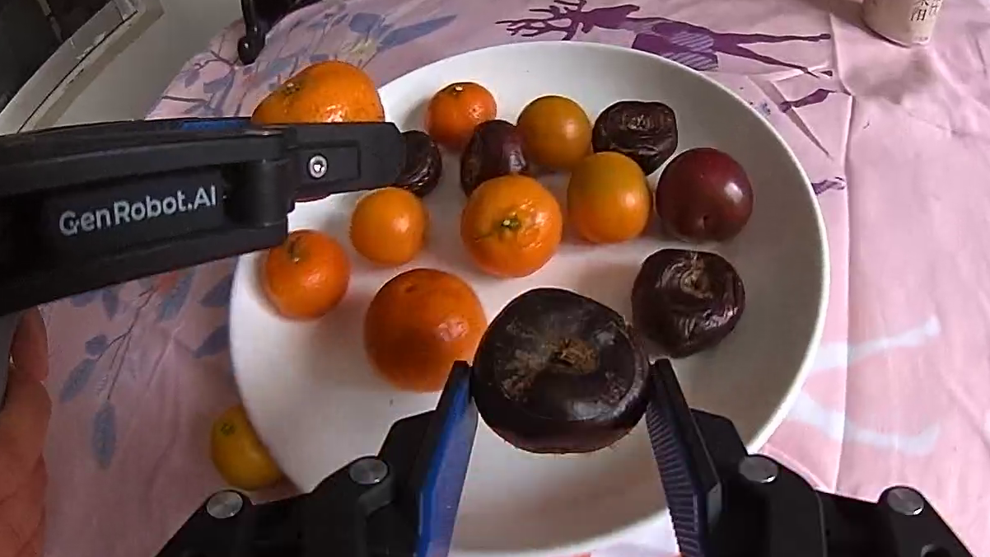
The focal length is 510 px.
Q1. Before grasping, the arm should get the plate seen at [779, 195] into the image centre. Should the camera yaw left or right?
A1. right

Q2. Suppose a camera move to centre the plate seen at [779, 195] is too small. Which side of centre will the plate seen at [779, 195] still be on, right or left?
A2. right

